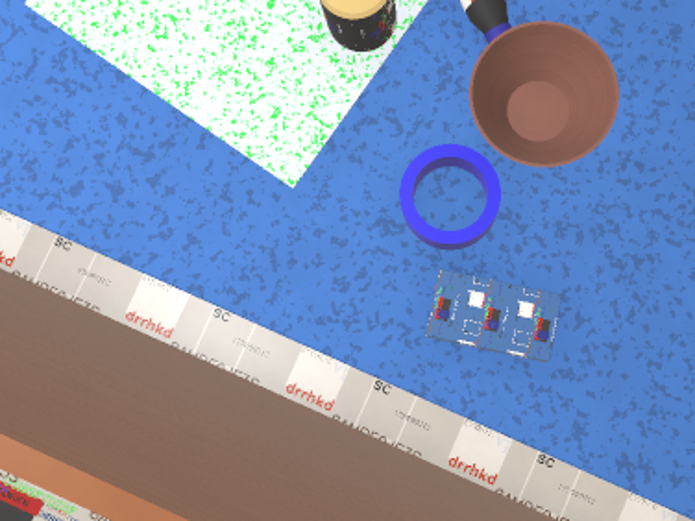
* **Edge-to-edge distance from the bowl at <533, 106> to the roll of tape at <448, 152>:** 1.7 cm
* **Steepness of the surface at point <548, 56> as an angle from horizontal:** 58°
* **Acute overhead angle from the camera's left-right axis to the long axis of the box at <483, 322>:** 13°
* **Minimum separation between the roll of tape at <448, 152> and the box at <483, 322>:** 2.4 cm
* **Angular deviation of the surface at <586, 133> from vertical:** 30°
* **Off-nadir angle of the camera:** 9°
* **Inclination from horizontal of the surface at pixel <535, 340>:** 0°
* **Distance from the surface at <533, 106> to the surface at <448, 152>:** 11.7 cm
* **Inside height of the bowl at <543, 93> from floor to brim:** 6.7 cm
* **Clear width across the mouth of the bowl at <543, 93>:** 14.3 cm
